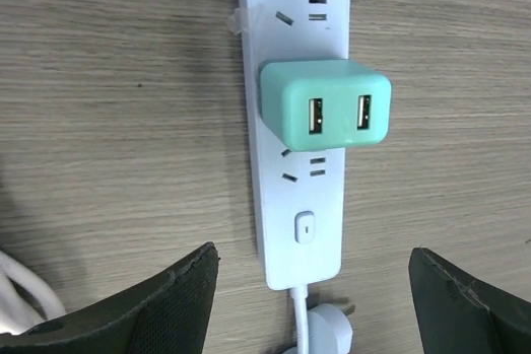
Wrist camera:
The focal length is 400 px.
tool tip to the teal plug seen at [321, 104], distance please
(Unit: centimetres) Round it. Digits only.
5
